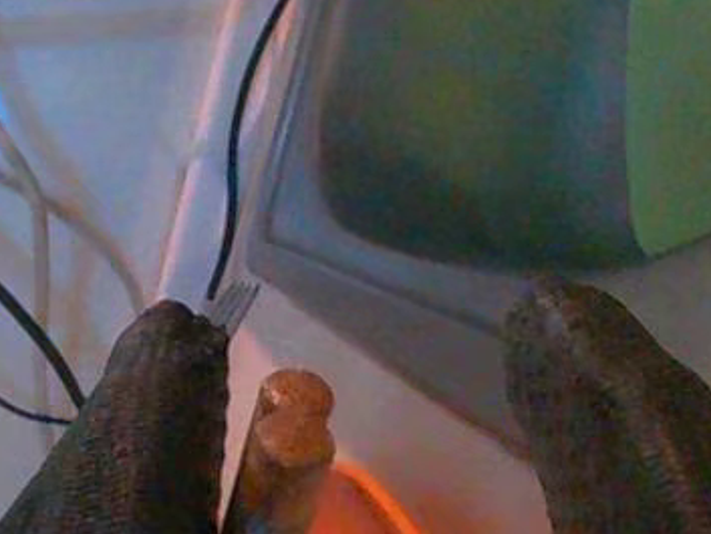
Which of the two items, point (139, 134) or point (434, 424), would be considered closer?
point (434, 424)

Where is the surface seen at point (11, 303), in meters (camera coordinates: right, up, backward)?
(-0.172, -0.019, -0.399)

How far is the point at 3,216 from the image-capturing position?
0.441 metres

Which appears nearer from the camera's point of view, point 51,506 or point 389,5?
point 51,506

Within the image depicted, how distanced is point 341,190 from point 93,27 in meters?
0.194

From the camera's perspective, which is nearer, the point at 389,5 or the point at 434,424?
the point at 434,424

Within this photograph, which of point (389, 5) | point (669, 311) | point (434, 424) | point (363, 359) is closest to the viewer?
point (669, 311)

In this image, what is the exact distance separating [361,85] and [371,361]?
19.1 centimetres

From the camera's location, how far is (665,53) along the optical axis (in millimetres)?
383

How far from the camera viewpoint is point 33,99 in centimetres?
44.9

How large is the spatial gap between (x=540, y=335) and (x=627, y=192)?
314 mm

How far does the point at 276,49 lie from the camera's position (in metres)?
0.481

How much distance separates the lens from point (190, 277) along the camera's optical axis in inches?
19.30

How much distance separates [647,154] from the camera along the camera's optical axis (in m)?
0.381

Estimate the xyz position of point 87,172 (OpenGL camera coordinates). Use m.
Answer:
(-0.155, 0.054, -0.467)

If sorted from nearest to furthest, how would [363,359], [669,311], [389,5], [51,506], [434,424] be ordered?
[51,506]
[669,311]
[434,424]
[363,359]
[389,5]

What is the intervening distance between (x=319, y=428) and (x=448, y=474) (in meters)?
0.117

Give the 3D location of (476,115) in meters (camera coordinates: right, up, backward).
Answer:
(0.061, 0.075, -0.415)

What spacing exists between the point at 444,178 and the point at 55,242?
227 mm

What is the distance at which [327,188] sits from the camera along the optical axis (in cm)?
37.5

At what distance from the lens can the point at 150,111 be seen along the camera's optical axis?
1.568ft

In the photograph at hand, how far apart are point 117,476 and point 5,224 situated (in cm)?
41.6

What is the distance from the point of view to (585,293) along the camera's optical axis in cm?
9.5
